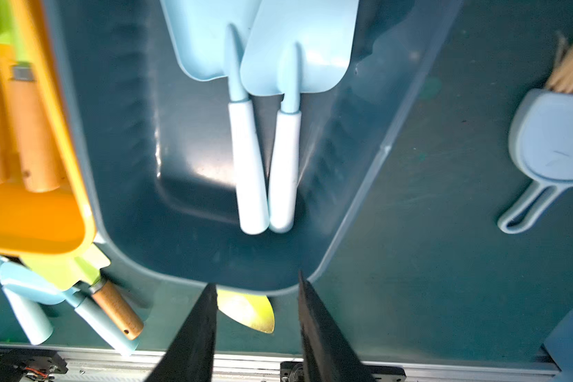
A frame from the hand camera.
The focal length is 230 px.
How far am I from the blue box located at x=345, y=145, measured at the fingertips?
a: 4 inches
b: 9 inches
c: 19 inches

a: 4 inches

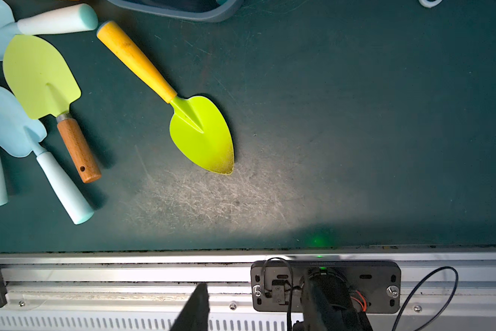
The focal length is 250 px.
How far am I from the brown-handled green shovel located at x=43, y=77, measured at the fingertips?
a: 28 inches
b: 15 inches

b: 15 inches

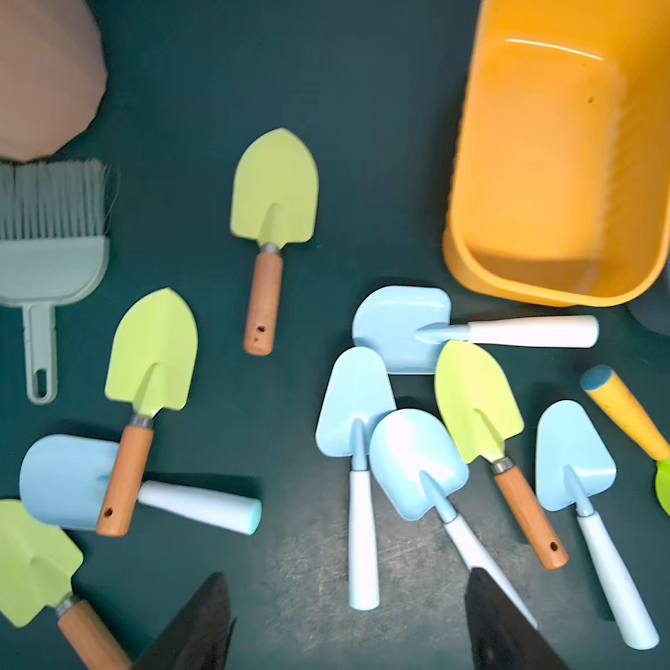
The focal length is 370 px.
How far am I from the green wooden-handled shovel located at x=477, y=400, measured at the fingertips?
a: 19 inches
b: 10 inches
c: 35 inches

b: 10 inches

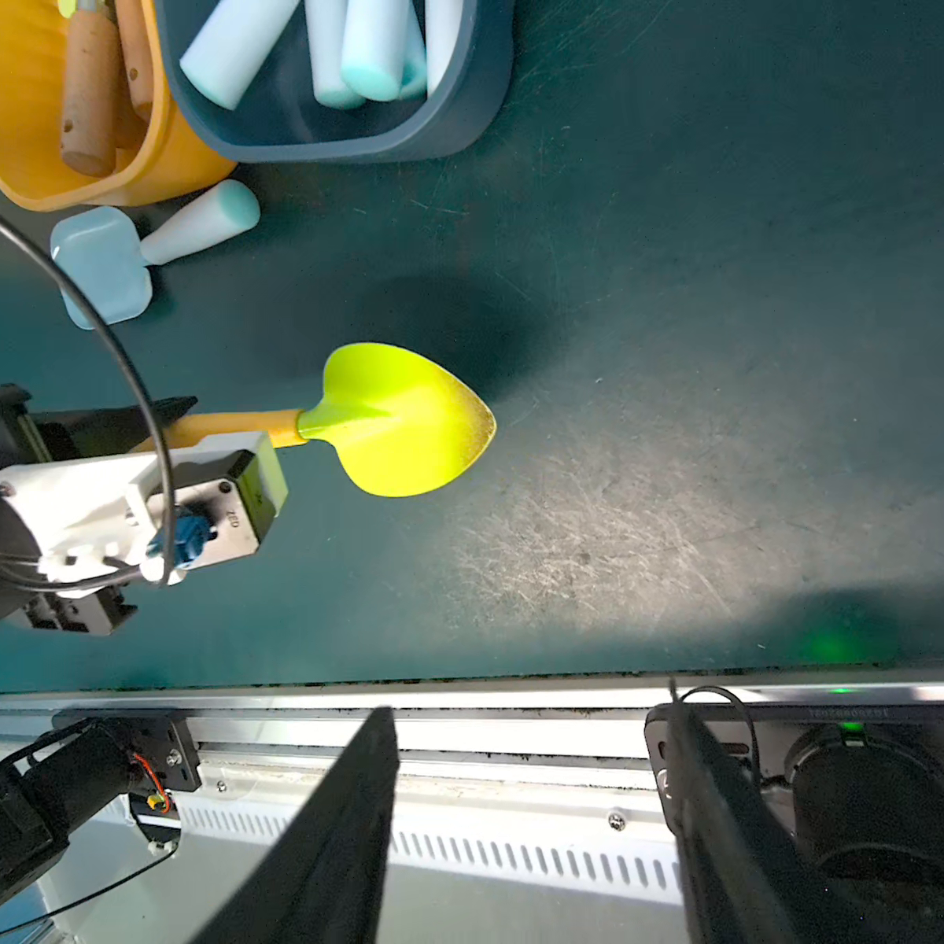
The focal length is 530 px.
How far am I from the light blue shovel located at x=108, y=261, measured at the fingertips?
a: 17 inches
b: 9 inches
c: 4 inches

a: 17 inches

